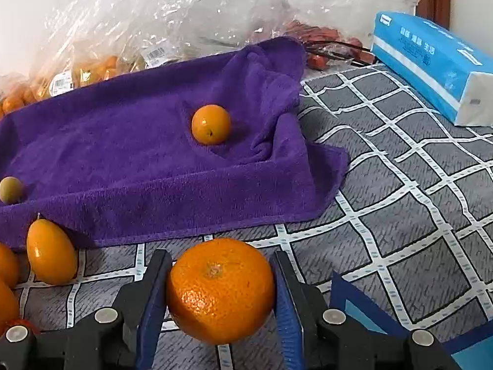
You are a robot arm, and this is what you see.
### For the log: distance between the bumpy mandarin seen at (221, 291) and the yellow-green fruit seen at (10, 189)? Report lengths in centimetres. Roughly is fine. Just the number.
23

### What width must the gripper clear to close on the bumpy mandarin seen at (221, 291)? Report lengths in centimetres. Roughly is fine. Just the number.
4

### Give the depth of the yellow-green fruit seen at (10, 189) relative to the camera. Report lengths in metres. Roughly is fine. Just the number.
0.22

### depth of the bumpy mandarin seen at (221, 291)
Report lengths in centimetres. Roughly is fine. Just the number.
9

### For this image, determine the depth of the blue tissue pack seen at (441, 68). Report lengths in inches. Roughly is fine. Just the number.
8

